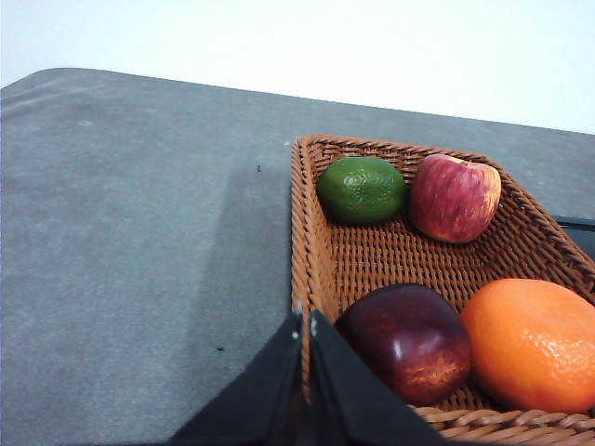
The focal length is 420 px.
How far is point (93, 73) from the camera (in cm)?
66.8
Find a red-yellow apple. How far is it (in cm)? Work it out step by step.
Position in the image: (456, 192)
Edge pixels: (410, 190), (495, 210)
Size in the image = √((495 − 410)² + (210 − 190)²) = 87 px
Real size ≈ 6.8 cm
Distance = focal length × real size ÷ size in the image = 420 × 6.8 ÷ 87 = 32.8 cm
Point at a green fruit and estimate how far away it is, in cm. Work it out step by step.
Position in the image: (360, 190)
Edge pixels: (361, 157), (361, 224)
Size in the image = 224 − 157 = 67 px
Real size ≈ 5.7 cm
Distance = focal length × real size ÷ size in the image = 420 × 5.7 ÷ 67 = 35.7 cm
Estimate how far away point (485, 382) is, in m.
0.223
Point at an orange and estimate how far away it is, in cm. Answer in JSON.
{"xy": [530, 327], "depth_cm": 21.1}
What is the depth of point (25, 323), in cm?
25.2
